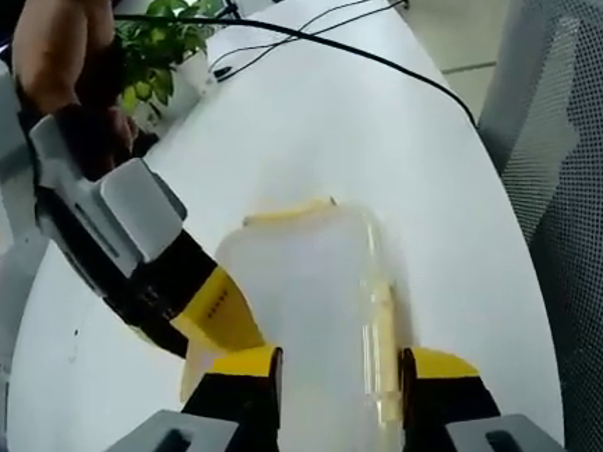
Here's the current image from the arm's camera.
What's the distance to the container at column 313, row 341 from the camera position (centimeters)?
20.1 cm
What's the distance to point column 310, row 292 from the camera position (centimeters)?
22.5 cm
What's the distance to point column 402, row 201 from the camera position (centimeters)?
23.4 cm
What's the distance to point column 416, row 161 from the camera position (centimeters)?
25.3 cm
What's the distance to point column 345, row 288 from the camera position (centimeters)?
21.3 cm
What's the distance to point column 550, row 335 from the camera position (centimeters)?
12.5 cm
